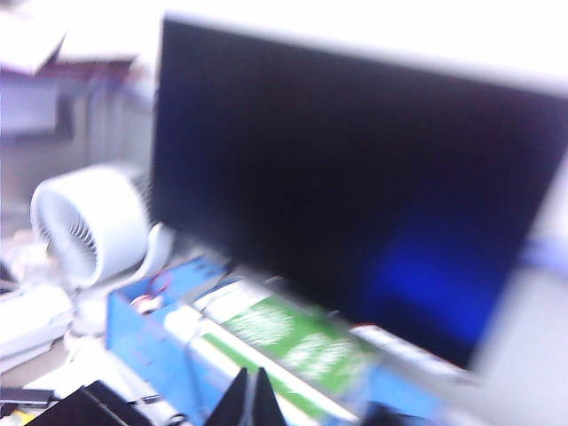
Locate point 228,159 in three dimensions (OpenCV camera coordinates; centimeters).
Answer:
(-8.7, -7.6, 58.3)

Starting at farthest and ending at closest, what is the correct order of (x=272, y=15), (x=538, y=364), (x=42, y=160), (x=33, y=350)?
(x=42, y=160)
(x=33, y=350)
(x=272, y=15)
(x=538, y=364)

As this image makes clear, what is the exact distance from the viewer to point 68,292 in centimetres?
76.3

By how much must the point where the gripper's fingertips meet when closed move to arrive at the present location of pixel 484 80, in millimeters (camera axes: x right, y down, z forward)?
(192, -161, 286)

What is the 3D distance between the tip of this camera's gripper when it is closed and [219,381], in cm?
47.4

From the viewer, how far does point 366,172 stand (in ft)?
1.528

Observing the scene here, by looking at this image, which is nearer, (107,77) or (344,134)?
(344,134)

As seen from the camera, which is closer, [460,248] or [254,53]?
[460,248]

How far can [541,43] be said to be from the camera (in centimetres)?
41.8

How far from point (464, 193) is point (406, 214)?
6.5 cm

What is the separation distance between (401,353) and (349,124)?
28.1 cm

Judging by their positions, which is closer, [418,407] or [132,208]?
[418,407]

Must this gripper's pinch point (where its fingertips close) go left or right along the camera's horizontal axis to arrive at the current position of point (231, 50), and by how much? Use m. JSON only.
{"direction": "left", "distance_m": 0.068}

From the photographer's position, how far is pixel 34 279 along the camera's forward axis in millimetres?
751

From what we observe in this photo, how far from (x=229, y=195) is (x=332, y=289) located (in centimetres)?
20.5

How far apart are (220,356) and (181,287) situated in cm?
17.7

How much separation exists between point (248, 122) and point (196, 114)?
0.099 metres

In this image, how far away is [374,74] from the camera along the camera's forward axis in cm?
43.5

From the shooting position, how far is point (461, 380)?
455 millimetres

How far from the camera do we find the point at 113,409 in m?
0.555

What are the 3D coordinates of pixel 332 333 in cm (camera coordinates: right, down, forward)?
(6.7, 18.9, 62.8)

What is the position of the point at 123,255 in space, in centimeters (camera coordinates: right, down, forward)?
(-30.2, 7.9, 74.0)

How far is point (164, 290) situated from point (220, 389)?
212mm

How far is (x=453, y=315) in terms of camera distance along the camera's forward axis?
44.6cm

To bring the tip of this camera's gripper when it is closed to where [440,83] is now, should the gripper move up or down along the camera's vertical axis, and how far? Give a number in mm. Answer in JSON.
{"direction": "up", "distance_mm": 164}

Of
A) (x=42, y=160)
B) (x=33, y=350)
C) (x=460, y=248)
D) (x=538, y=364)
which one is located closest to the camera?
(x=460, y=248)

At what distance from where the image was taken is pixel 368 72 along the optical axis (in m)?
0.438
